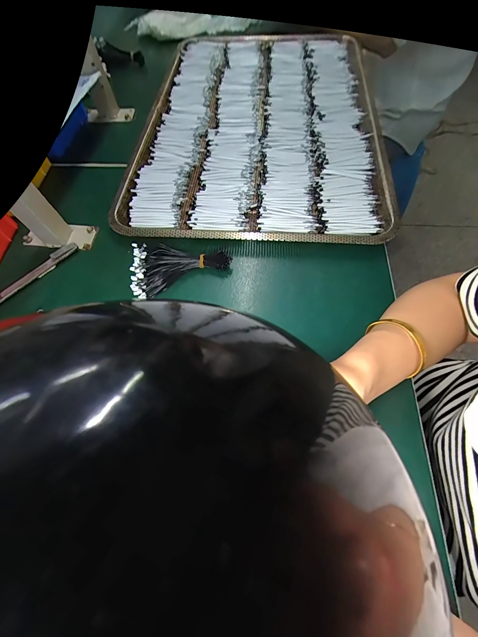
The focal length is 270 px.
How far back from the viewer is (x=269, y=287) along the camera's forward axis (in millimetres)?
337

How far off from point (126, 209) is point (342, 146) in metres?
0.346

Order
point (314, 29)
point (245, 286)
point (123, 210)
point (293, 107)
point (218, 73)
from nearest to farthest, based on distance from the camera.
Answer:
point (245, 286), point (123, 210), point (293, 107), point (218, 73), point (314, 29)

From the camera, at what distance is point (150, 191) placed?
1.309 ft

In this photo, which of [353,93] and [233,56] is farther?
[233,56]

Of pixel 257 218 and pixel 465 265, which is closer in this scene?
pixel 257 218

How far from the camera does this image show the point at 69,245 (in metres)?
0.371

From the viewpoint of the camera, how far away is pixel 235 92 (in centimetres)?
51.6

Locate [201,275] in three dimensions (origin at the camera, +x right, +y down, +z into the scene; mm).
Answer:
(-49, -55, 351)

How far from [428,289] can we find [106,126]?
59.6 cm

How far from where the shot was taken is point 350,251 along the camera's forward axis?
1.131 feet

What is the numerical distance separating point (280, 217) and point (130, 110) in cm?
40.4

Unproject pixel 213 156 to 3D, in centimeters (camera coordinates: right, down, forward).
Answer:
(-4.1, -25.4, 42.6)

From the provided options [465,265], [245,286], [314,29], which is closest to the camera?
[245,286]

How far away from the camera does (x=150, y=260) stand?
344 millimetres

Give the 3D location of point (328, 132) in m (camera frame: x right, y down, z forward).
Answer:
(0.147, -0.306, 0.447)

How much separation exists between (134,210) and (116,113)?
0.904 ft

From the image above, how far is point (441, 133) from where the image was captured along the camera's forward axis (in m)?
1.605

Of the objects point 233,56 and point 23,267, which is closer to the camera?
point 23,267

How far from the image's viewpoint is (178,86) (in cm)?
53.5

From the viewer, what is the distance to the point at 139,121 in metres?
0.490

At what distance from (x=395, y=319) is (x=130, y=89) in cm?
67.8

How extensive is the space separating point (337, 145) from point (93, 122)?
0.449 m
